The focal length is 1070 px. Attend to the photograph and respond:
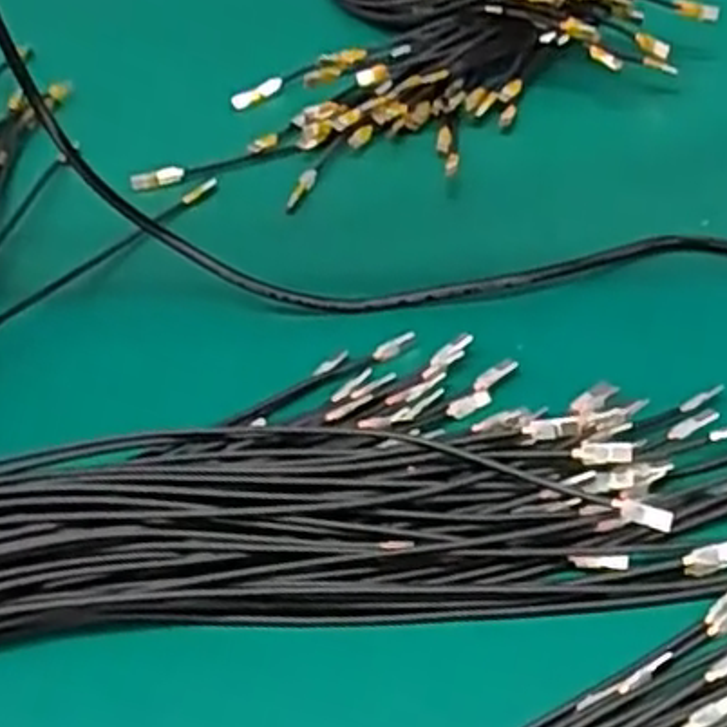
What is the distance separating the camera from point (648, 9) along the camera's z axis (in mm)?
741

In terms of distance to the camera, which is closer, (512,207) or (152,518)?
(152,518)

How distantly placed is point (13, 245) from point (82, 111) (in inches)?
11.06

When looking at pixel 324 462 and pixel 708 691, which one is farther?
pixel 324 462

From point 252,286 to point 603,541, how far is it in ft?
0.818

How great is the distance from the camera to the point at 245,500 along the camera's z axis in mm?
458

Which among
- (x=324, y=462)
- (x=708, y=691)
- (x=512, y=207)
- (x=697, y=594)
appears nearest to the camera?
(x=708, y=691)

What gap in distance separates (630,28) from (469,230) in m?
0.211

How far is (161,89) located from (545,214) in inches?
17.86

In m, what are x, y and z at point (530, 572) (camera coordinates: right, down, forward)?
(0.068, 0.085, 0.427)

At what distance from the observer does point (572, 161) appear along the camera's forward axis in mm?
674

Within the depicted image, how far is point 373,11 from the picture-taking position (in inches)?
33.20

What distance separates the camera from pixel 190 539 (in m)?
0.451

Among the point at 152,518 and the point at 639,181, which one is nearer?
the point at 152,518

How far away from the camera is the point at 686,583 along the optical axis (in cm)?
41.3

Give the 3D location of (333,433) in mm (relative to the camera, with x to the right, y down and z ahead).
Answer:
(-14, 33, 505)

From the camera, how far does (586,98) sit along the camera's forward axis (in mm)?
708

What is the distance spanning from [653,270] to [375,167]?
214 mm

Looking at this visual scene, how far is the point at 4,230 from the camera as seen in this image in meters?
0.689

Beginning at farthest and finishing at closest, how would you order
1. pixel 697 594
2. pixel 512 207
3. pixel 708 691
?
pixel 512 207
pixel 697 594
pixel 708 691

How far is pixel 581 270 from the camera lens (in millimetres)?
557

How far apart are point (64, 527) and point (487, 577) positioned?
0.578 feet

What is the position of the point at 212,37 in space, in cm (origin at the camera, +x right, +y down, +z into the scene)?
(-13.0, -28.4, 99.0)
